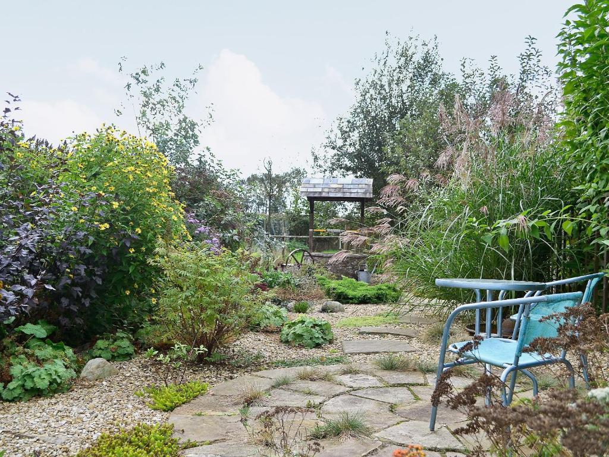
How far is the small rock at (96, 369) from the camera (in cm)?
339.3
